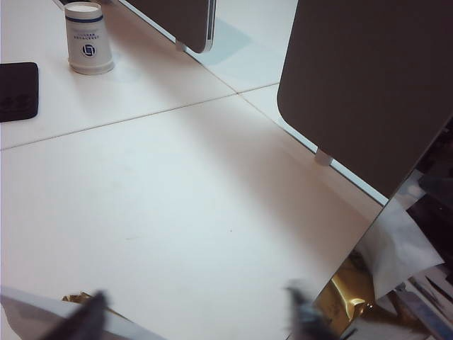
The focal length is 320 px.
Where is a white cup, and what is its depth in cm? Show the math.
Location: (88, 47)
Endpoints: (67, 42), (106, 33)
Size in pixels = √((106 - 67)² + (42 - 33)²) = 40 px
Physical size ≈ 6.1 cm
Distance = focal length · physical size / size in pixels = 320 · 6.1 / 40 = 48.8 cm
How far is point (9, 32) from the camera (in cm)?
63.1
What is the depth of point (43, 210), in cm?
32.2
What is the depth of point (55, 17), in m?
0.72
